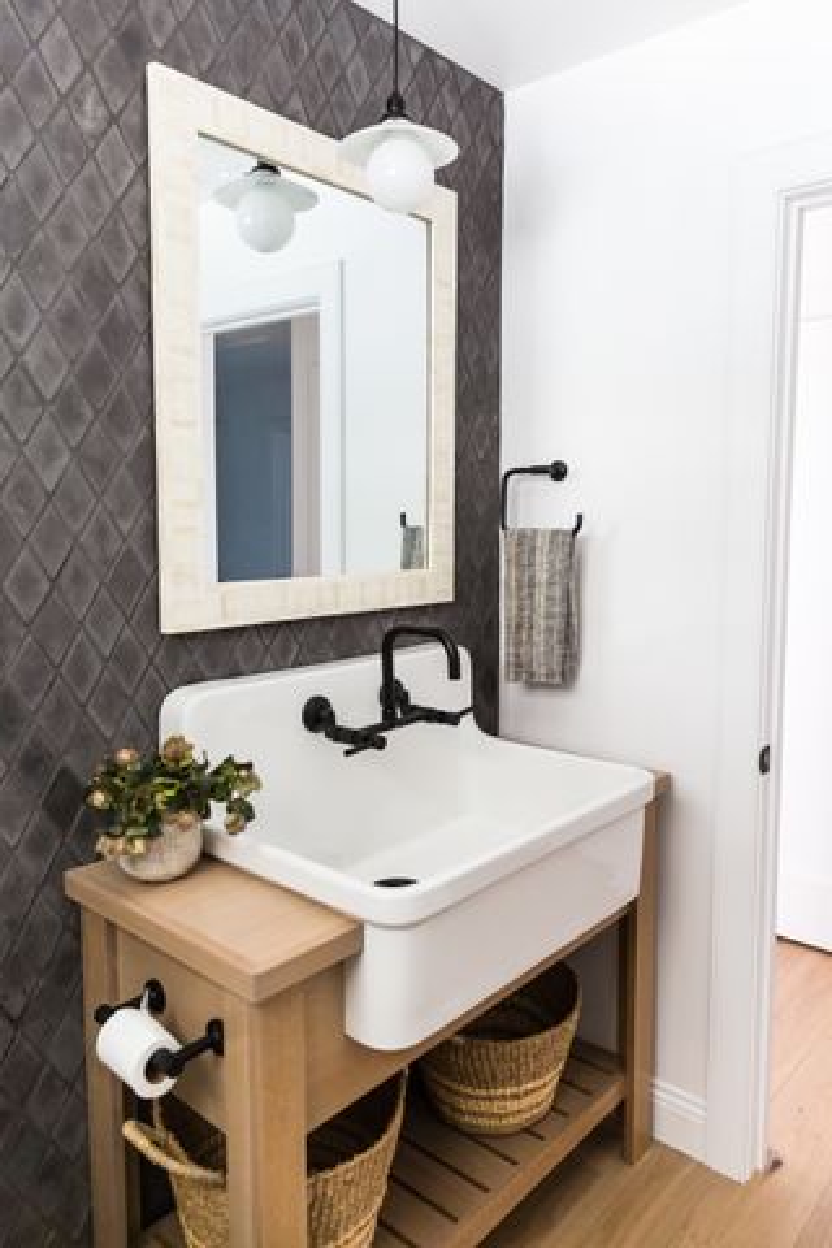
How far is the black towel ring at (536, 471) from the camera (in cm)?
216.8
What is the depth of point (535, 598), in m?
2.10
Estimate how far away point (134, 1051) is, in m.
1.25
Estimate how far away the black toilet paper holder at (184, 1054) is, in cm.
123.3
